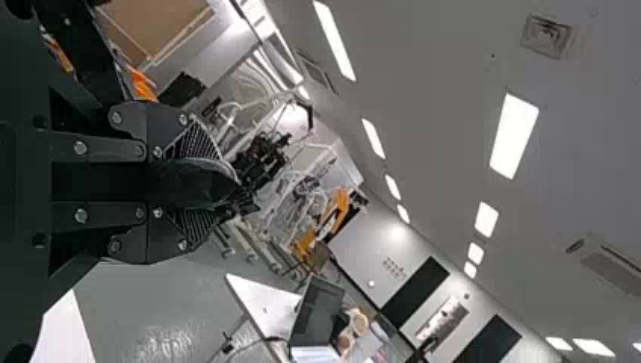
Compute the depth of the spot at pixel column 602, row 100 in camera coordinates. Roughly is fine.
=> about 7 feet
Estimate depth: the spot at pixel column 619, row 123. Roughly is fine.
=> about 7 feet
Estimate the camera's range to the spot at pixel column 399, row 301. Roughly is fine.
=> about 25 feet
How much distance separates the camera from the spot at pixel column 597, row 251? Roughly is fine.
=> about 11 feet
Distance of the spot at pixel column 427, row 288 from the lens? Roughly is fine.
=> about 25 feet
What's the camera's distance to the spot at pixel column 475, row 153? Roughly is fine.
=> about 12 feet
